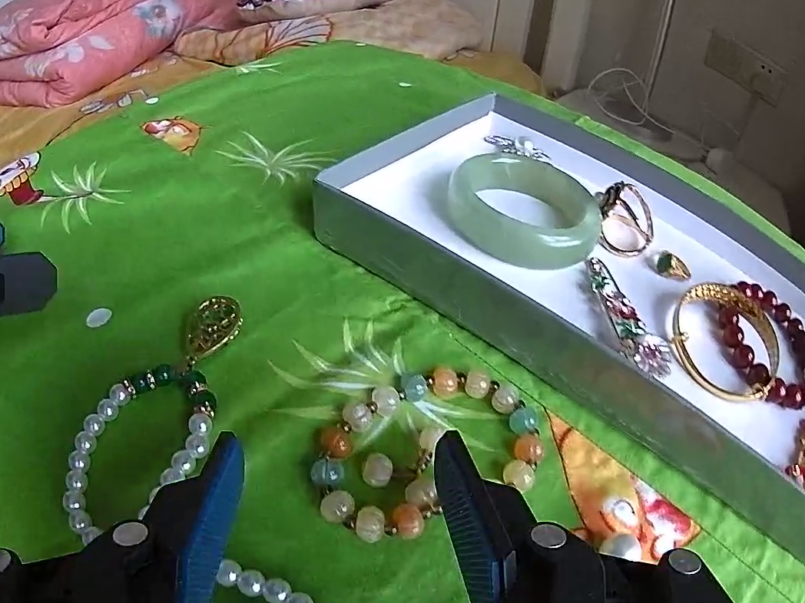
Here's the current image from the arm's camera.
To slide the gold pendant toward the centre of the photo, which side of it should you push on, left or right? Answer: Left
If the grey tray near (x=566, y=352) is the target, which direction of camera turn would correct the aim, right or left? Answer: Right
